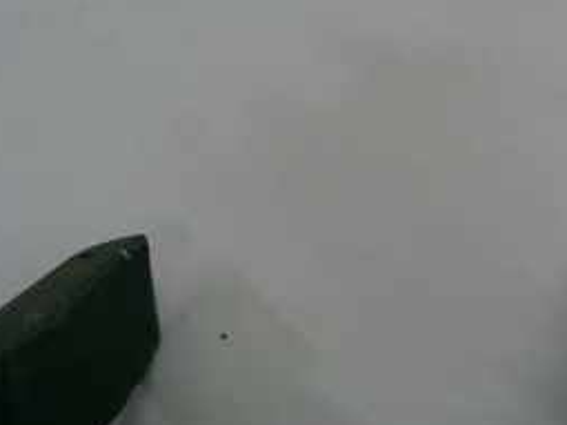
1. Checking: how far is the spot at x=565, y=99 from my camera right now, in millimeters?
~113 millimeters.
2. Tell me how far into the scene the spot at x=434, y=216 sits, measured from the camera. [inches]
~4.1 inches.
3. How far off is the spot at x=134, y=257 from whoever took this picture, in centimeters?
~8.2 centimeters.
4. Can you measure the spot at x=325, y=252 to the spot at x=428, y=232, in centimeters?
~2.3 centimeters.
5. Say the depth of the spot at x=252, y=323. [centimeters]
~9.8 centimeters.
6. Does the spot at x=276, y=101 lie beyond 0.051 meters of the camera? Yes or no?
Yes.
